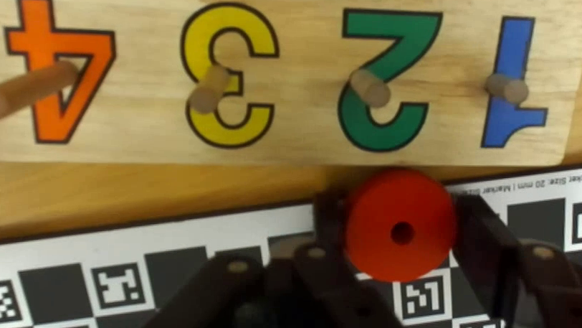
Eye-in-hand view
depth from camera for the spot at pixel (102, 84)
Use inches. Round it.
about 6 inches

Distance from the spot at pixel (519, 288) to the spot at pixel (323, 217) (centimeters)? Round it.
about 5 centimeters

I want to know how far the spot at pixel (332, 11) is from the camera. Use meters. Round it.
about 0.14 meters

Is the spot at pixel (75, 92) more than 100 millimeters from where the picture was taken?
yes

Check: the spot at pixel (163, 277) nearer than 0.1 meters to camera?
no

